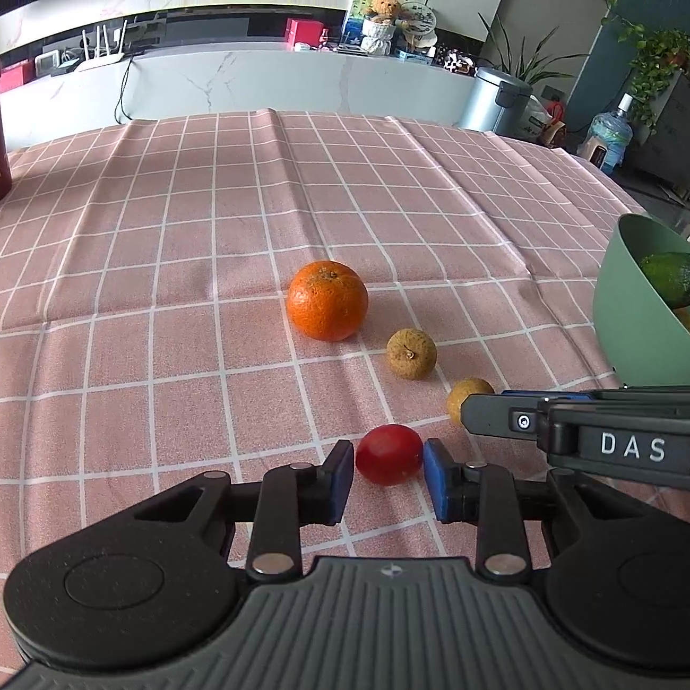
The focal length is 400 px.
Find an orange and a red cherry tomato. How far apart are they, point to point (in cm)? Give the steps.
Orange: pixel (327, 300), depth ≈ 19.2 cm
Red cherry tomato: pixel (389, 460), depth ≈ 14.8 cm
Gap in the image plane ≈ 7.4 cm
Depth gap = 19.2 - 14.8 = 4.4 cm
Straight-line distance = √(gap in the image plane² + depth gap²) = √(7.4² + 4.4²) = 8.6 cm
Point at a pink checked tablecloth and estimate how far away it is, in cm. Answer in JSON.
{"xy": [175, 298], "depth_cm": 20.6}
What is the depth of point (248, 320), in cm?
21.0
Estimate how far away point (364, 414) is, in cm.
19.3
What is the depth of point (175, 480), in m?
0.148
